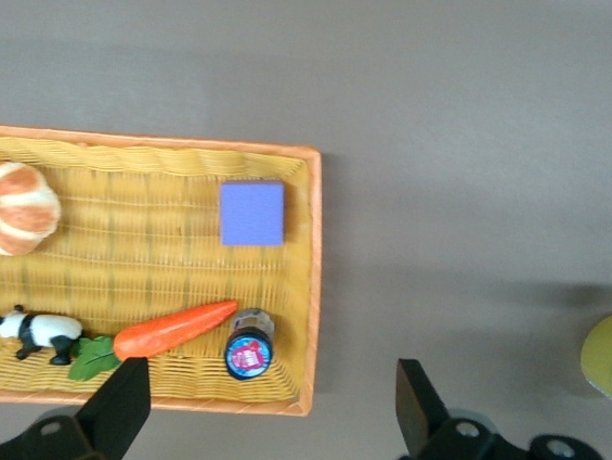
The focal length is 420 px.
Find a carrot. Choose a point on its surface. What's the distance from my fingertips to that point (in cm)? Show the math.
Where the fingertips would meet: pixel (272, 383), depth ≈ 16.4 cm
Carrot: pixel (174, 330), depth ≈ 46.6 cm
Forward = object depth - fingertip depth = 46.6 - 16.4 = 30.2 cm
Right of the fingertips ≈ -12.8 cm
Down from the fingertips ≈ 5.5 cm
Total distance = √(forward² + right² + down²) = √(30.2² + (-12.8)² + 5.5²) = 33.3 cm
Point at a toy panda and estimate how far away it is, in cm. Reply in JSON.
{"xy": [37, 332], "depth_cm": 45.5}
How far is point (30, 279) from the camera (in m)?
0.478
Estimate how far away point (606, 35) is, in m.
0.465
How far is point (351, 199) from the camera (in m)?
0.481
